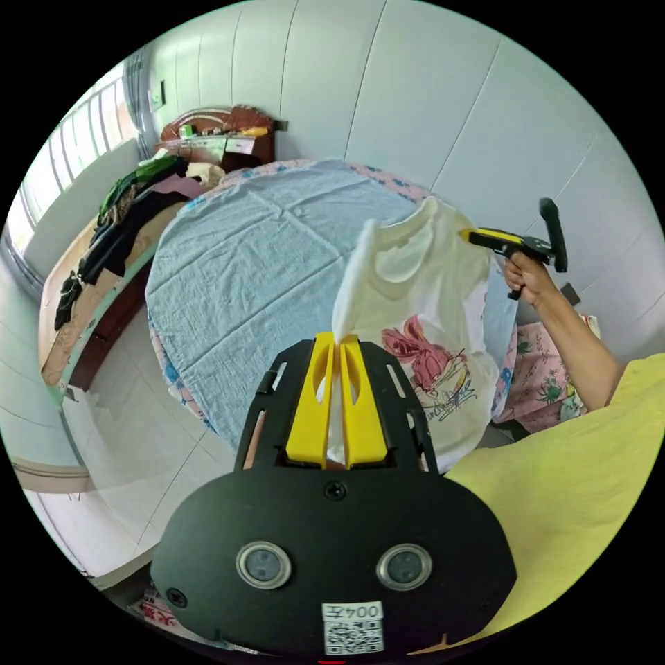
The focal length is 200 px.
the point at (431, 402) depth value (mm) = 467
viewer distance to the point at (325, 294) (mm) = 568
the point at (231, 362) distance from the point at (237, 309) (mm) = 156
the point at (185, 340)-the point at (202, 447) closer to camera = point at (185, 340)
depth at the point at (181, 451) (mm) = 1109
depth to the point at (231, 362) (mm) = 456
